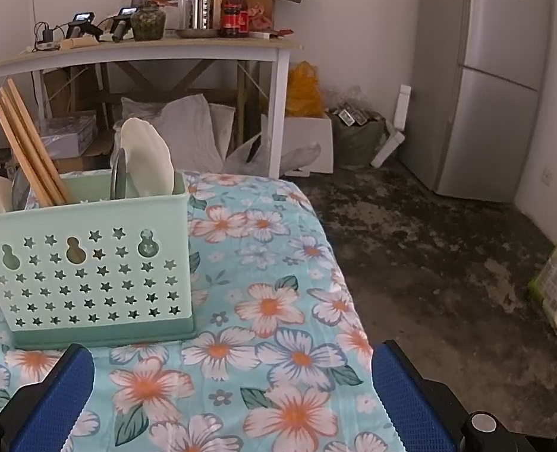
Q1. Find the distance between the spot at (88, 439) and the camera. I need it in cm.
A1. Around 20.0 cm.

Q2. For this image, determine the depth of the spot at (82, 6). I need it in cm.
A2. Around 169.5 cm.

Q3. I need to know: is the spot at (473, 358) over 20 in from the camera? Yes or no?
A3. Yes.

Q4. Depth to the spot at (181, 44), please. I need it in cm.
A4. Around 83.1 cm.

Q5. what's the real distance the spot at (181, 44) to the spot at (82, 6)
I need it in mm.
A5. Around 1535 mm.

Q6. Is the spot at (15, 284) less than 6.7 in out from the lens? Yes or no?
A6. No.

